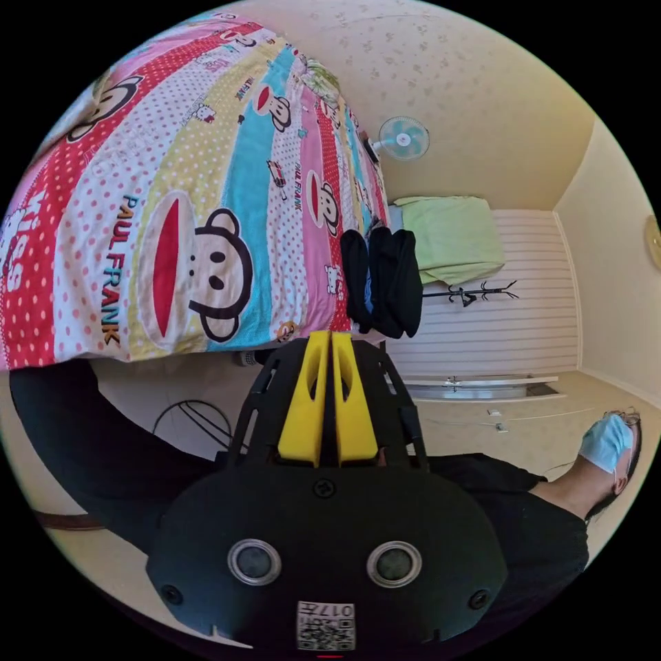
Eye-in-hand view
How far does the spot at (468, 284) lie from the point of view of this shot, in centimeters? Answer: 207.7
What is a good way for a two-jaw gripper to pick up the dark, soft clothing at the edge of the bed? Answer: Pinch a loose fold and lift
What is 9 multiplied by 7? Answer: 63
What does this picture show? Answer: A fisheye view from a gripper with yellow jaws shows a bedroom with a colourful cartoon-monkey bedspread, dark clothing, a fan and a person wearing a face mask.
Which is the more faraway one, the spot at (406, 298) or the cartoon-monkey bedspread located at (206, 206)? Answer: spot at (406, 298)
